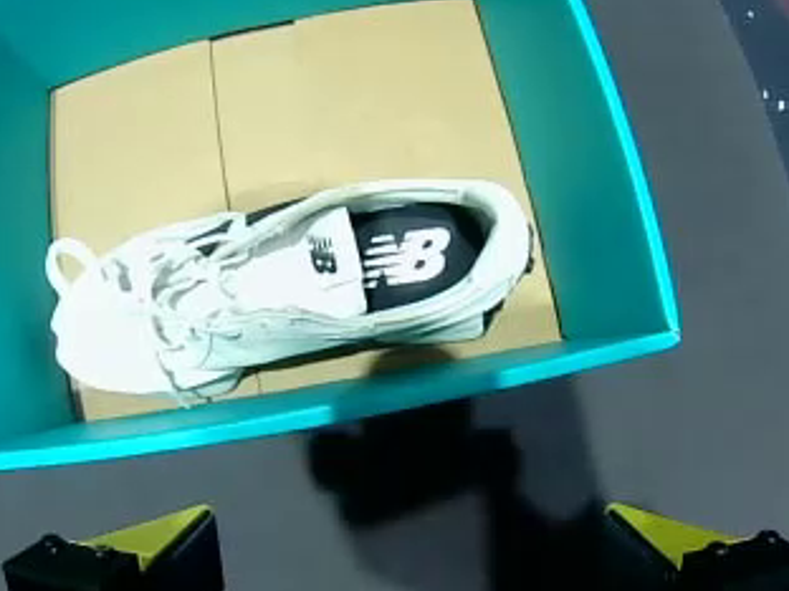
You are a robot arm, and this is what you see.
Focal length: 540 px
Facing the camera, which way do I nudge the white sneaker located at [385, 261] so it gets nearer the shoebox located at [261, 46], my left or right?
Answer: right
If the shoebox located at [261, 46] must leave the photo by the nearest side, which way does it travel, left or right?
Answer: left
